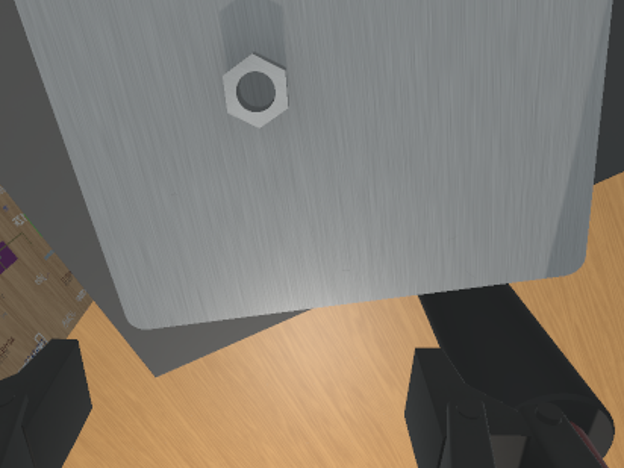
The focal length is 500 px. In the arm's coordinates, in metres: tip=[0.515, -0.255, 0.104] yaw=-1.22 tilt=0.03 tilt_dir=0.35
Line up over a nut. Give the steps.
Nut: at (241, 103)
Spot straight below the gripper: (276, 164)
Offset right in the picture ≈ -0.019 m
Offset up in the picture ≈ 0.037 m
Picture right, in the arm's axes = (cos(yaw), sin(yaw)) = (cos(-1.22), sin(-1.22)) = (0.344, -0.939)
Picture up, in the arm's axes = (-sin(yaw), cos(yaw)) = (0.939, 0.344)
Move = offset right × picture right + offset up × picture up = -0.019 × (0.344, -0.939) + 0.037 × (0.939, 0.344) = (0.028, 0.031) m
Target = tip + move = (0.515, -0.255) + (0.028, 0.031) = (0.543, -0.224) m
Length of the move = √(0.028² + 0.031²) = 0.042 m
Already lined up (within 0.02 m)? 0.042 ≥ 0.02, so no
